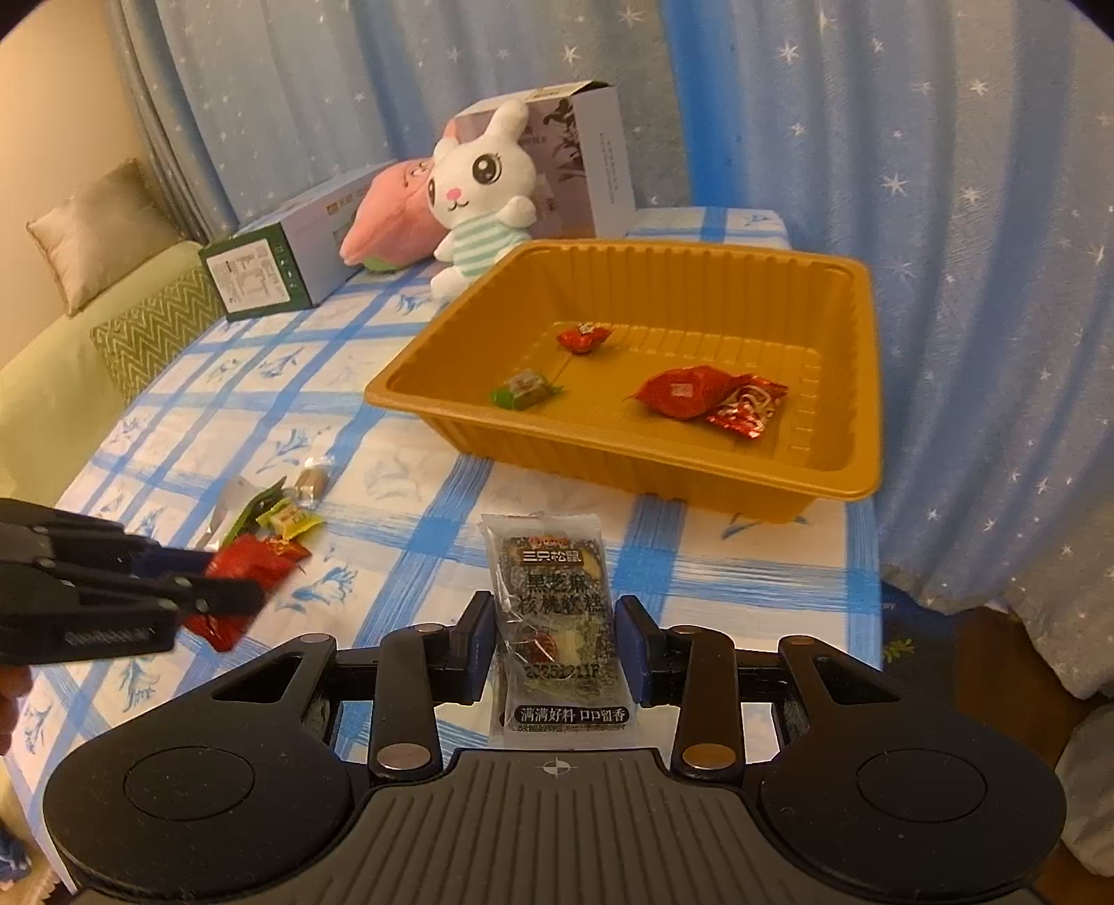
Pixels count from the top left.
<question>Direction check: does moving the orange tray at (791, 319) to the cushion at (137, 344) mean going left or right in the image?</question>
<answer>left</answer>
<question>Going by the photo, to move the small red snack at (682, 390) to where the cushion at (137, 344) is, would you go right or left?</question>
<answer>left</answer>
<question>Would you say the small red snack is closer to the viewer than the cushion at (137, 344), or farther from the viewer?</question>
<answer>closer</answer>
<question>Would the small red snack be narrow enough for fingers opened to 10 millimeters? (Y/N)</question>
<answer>N</answer>
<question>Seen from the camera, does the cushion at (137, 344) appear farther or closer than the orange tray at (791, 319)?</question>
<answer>farther</answer>
